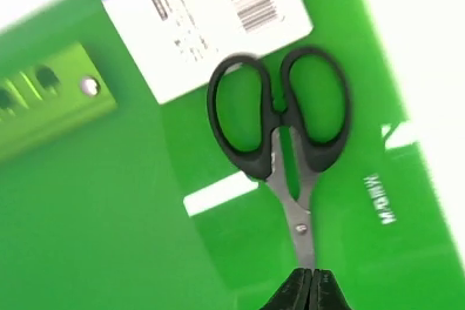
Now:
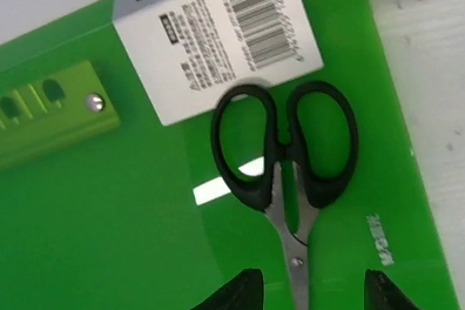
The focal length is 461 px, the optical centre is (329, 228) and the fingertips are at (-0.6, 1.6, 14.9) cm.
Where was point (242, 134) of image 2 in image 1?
[237, 105]
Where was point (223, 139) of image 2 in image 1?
[220, 112]
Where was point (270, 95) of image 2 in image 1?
[263, 64]
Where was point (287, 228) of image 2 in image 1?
[289, 195]
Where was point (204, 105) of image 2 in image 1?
[199, 79]
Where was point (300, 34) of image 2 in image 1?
[287, 1]
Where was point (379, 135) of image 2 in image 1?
[371, 94]
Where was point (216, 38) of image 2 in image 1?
[206, 11]
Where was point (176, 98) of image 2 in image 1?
[170, 74]
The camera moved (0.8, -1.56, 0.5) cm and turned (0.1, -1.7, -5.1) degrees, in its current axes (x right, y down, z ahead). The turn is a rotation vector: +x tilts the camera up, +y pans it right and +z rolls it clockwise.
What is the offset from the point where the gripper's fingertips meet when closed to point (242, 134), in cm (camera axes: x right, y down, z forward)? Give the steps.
Same point in image 1: (237, 105)
Lens distortion: small
With the camera's turn undone = (237, 105) rotated by (-0.1, 1.7, 5.1) degrees = (262, 99)
Shift in y = 99 - 134 = -35 px
Pixels from centre = 99 - 228 = -129 px
Depth = (focal length * move down - pixels from centre * move ahead) / shift = (461 * (-1.56) - (-129) * 0.5) / (-35) = (-719.16 - (-64.5)) / (-35) = -654.66 / (-35) = 18.7 cm
Right of the camera = (x - centre x) * depth / focal length = (242 - 329) * 18.7 / 461 = -3.5 cm
Down from the camera = (y - centre y) * depth / focal length = (134 - 228) * 18.7 / 461 = -3.8 cm
From the fingertips = (right, down, depth) - fingertips = (-3.5, -3.8, 18.7) - (-0.6, 1.6, 14.9) = (-2.9, -5.4, 3.8) cm
If I closed now, would that point be between the fingertips? no
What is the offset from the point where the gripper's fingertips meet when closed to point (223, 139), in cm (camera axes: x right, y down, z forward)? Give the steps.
Same point in image 1: (220, 112)
Lens distortion: small
With the camera's turn undone = (220, 112) rotated by (-0.1, 1.7, 5.1) degrees = (245, 105)
Shift in y = 105 - 139 = -34 px
Pixels from centre = 105 - 228 = -123 px
Depth = (focal length * move down - pixels from centre * move ahead) / shift = (461 * (-1.56) - (-123) * 0.5) / (-34) = (-719.16 - (-61.5)) / (-34) = -657.66 / (-34) = 19.3 cm
Right of the camera = (x - centre x) * depth / focal length = (223 - 329) * 19.3 / 461 = -4.4 cm
Down from the camera = (y - centre y) * depth / focal length = (139 - 228) * 19.3 / 461 = -3.7 cm
From the fingertips = (right, down, depth) - fingertips = (-4.4, -3.7, 19.3) - (-0.6, 1.6, 14.9) = (-3.8, -5.3, 4.4) cm
If I closed now, would that point be between the fingertips? no
